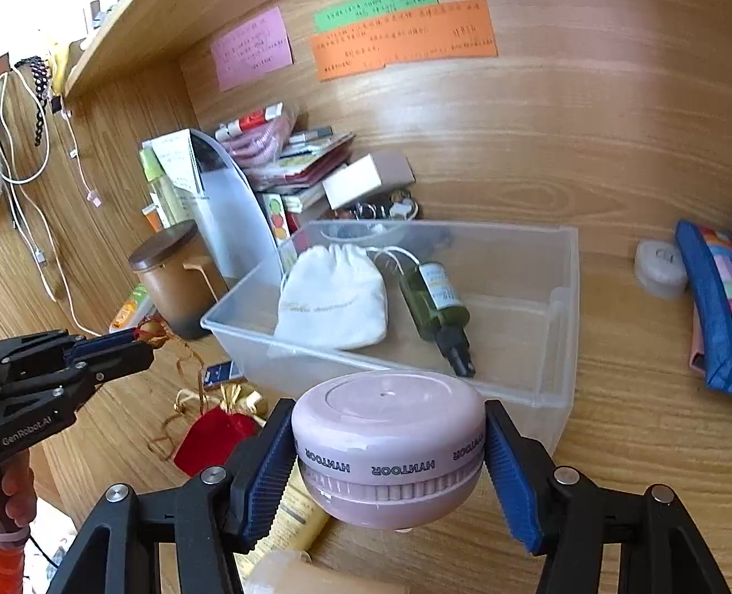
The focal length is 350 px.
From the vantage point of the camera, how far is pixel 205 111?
0.468m

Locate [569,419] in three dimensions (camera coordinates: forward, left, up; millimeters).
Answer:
(191, -133, -79)

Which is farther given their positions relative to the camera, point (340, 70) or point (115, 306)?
point (115, 306)

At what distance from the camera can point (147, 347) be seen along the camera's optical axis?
18.0cm

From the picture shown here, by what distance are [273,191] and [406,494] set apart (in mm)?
356

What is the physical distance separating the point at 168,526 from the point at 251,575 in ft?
0.271

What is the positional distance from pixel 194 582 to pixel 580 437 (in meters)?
0.221

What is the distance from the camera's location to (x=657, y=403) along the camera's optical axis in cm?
17.3

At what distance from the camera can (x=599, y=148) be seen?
258mm

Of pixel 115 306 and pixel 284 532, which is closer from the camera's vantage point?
pixel 284 532

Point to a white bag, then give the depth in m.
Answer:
(333, 301), 0.303 m

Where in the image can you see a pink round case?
[386, 443]

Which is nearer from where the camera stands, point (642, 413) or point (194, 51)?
point (642, 413)

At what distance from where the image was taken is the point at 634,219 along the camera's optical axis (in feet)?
0.898

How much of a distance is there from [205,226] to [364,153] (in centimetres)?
23.4

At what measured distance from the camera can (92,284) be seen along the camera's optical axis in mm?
384

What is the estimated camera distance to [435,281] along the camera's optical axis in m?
0.262

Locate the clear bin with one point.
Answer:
(553,318)

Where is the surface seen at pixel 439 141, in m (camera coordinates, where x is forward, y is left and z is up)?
(0.346, -0.077, 0.170)

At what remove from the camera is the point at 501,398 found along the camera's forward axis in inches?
5.57

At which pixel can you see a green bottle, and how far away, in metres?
(438, 307), 0.245 metres
